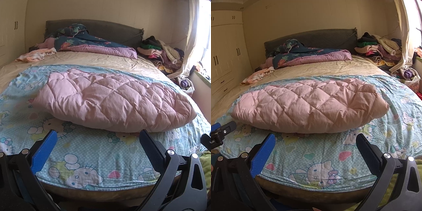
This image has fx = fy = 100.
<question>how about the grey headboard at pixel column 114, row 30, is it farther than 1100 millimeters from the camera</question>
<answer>yes</answer>
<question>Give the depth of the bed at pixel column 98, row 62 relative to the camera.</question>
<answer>Close to 844 millimeters.</answer>
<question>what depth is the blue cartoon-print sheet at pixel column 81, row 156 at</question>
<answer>Somewhere near 225 millimeters.</answer>
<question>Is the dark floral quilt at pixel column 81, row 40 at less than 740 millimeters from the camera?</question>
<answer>no</answer>
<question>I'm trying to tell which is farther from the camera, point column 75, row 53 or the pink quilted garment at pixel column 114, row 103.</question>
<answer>Point column 75, row 53 is more distant.</answer>
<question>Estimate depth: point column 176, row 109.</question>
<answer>318 millimeters or so.</answer>
